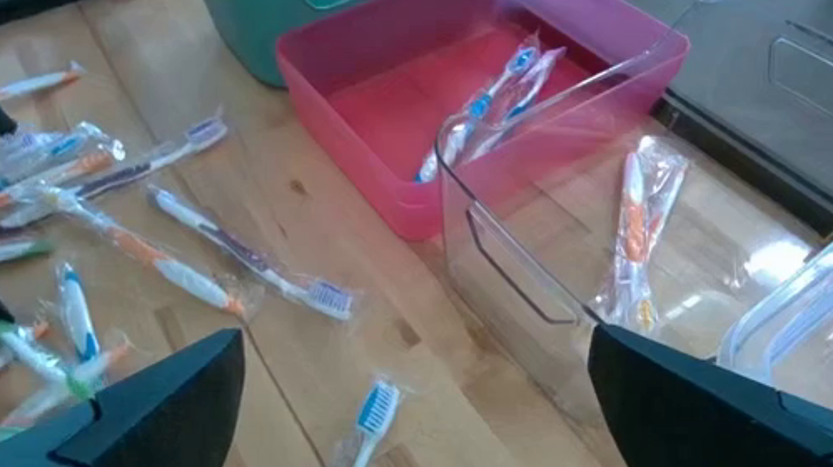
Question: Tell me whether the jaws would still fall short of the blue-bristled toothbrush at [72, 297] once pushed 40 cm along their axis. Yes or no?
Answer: no

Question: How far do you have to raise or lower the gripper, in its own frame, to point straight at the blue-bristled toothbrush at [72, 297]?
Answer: Move the gripper 8.5 cm down.

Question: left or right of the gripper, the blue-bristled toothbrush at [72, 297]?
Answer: That's left.

